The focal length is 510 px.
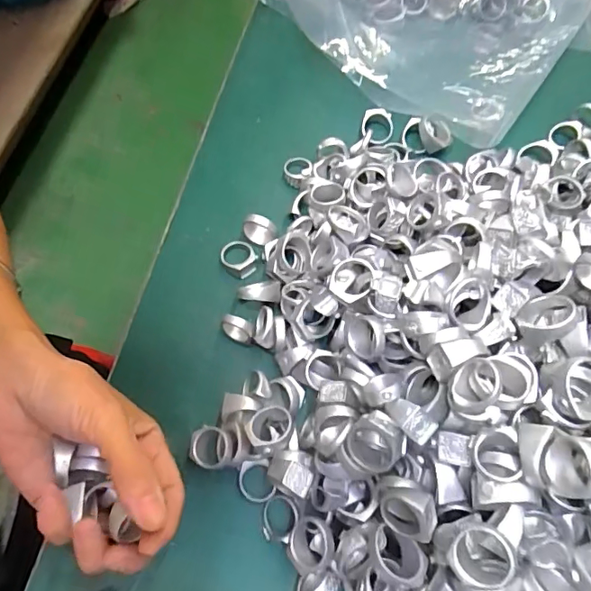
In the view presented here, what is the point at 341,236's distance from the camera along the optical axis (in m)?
0.302

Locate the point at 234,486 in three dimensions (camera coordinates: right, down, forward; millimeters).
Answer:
(-36, 108, 296)

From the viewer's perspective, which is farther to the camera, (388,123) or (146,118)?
(146,118)

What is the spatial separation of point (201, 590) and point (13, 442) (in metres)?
0.127

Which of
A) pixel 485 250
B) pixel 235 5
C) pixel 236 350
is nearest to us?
pixel 485 250

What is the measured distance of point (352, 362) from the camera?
282 millimetres

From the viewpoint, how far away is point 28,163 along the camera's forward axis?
120.7cm

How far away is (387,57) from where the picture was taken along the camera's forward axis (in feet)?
1.222

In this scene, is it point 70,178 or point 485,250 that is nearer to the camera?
point 485,250

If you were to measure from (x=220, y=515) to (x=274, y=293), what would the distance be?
132 millimetres

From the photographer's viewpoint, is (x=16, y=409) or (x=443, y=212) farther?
(x=443, y=212)

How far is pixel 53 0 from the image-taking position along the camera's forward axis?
1.083m

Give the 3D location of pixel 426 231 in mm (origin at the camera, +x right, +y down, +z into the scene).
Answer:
(73, -37, 296)

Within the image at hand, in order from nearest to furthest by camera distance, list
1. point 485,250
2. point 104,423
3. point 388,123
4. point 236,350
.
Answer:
point 104,423 < point 485,250 < point 236,350 < point 388,123

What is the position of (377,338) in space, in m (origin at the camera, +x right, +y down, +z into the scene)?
(0.041, 0.021, 0.276)

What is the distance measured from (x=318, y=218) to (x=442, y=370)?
0.131 metres

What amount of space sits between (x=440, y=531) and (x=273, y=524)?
9.0 cm

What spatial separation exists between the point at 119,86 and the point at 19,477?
4.146ft

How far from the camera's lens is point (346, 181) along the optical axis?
328mm

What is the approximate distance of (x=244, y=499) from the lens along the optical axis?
294mm

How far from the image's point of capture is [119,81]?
1284mm

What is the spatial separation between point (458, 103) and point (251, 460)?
0.910 feet

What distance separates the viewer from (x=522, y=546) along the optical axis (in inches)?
8.91
